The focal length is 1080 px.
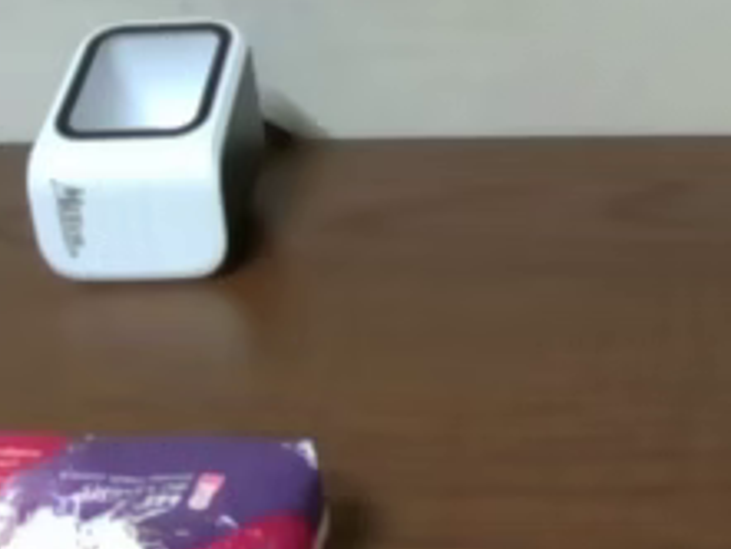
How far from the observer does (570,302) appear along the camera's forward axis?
0.452 metres

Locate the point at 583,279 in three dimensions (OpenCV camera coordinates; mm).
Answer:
(97, 2, 467)

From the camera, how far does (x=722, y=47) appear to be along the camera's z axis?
564 mm

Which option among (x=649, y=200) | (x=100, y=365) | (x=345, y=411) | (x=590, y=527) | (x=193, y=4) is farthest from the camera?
(x=193, y=4)

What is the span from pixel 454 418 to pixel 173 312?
151 millimetres

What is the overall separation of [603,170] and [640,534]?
27.1cm

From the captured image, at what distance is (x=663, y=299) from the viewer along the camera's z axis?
1.460 feet

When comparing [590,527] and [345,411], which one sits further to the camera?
[345,411]

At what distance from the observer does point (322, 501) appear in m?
0.305

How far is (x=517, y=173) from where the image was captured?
0.567 metres

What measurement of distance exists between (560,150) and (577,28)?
67 mm

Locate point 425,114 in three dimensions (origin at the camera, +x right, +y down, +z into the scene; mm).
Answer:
(36, -92, 622)

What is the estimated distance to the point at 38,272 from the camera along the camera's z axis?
53.4 cm

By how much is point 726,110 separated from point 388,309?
9.72 inches

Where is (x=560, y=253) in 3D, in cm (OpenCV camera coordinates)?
(9.1, -1.0, 49.0)

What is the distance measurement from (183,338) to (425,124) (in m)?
0.225

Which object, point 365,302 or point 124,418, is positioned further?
point 365,302

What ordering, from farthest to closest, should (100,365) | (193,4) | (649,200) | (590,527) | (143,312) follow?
(193,4) > (649,200) > (143,312) > (100,365) > (590,527)

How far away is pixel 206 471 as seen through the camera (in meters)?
0.298

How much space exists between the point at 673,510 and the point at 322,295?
19.9 centimetres

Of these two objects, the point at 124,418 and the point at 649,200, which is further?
the point at 649,200

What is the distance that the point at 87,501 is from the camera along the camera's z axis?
0.287 meters

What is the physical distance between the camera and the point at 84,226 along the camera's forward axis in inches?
19.72
